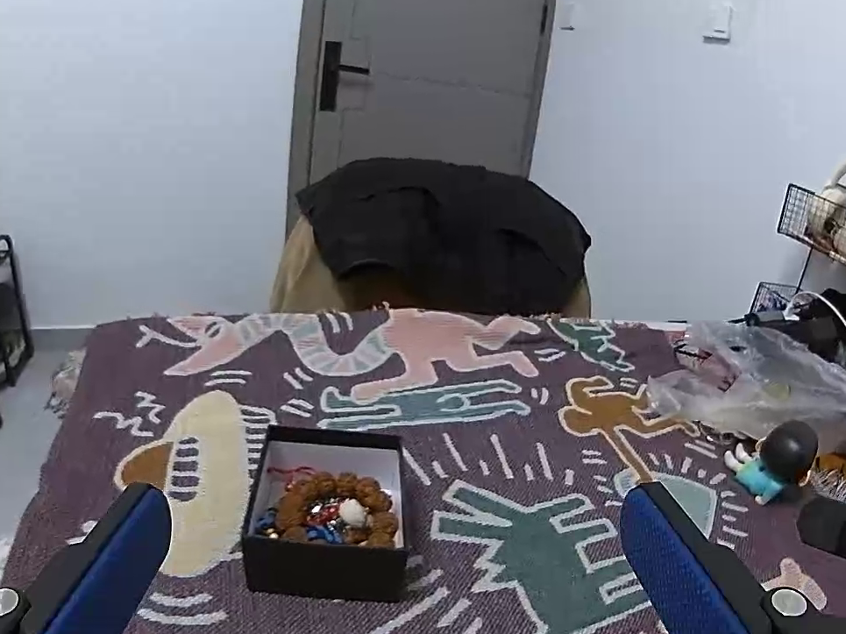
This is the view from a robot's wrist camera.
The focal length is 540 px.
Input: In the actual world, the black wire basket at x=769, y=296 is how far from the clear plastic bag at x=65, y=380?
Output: approximately 111.4 cm
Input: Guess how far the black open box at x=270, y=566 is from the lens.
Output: approximately 31.7 cm
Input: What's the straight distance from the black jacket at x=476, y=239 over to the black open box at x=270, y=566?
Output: approximately 66.2 cm
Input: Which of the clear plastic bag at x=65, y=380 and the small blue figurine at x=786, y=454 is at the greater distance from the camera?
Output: the clear plastic bag
